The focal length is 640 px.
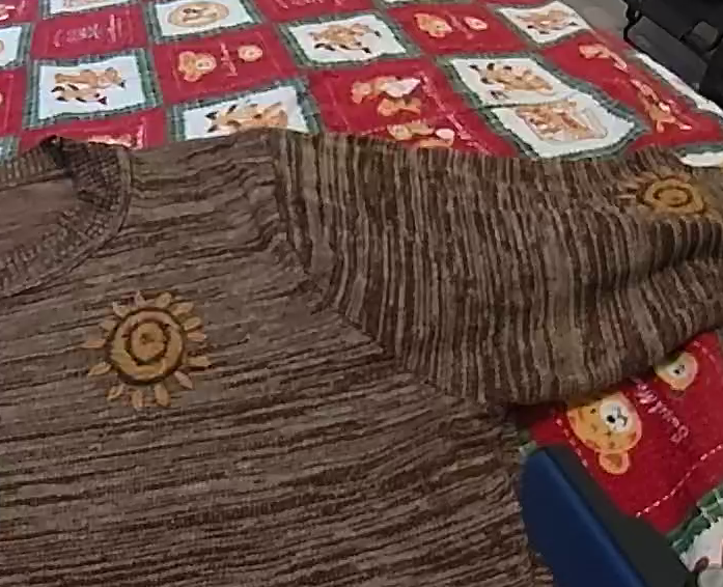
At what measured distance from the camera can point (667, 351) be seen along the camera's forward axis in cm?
23.6

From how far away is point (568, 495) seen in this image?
3.73 inches

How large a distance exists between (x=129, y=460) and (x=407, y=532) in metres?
0.101

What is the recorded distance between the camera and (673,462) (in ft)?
0.688

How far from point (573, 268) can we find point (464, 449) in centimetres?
9.8

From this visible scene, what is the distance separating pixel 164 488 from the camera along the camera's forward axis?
0.207m

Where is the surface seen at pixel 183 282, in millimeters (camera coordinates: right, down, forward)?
(-77, -5, 270)

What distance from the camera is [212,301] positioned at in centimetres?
26.3

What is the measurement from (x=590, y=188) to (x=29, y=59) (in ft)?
1.366

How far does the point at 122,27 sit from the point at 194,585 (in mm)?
452

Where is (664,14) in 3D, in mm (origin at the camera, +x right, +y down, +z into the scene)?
(1016, -870, 1752)

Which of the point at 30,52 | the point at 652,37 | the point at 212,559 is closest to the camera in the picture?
the point at 212,559

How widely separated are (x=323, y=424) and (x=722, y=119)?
0.390m

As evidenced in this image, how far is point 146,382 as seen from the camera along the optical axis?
0.235 metres

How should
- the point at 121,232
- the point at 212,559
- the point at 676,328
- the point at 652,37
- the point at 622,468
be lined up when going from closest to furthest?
the point at 212,559
the point at 622,468
the point at 676,328
the point at 121,232
the point at 652,37

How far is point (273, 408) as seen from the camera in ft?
0.757

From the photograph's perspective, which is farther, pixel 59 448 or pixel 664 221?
pixel 664 221

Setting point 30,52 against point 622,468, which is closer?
point 622,468

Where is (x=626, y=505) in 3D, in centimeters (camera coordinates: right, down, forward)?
(9.7, 7.5, 20.6)

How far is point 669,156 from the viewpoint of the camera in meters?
0.333

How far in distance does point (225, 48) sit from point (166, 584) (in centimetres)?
38.9

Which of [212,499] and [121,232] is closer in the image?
[212,499]

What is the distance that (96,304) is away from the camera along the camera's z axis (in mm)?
258
